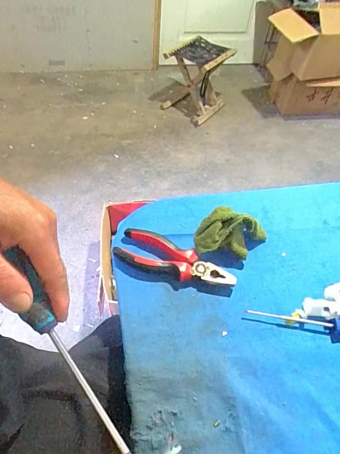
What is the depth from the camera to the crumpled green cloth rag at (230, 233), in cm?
44.0
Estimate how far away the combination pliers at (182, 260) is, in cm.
42.9
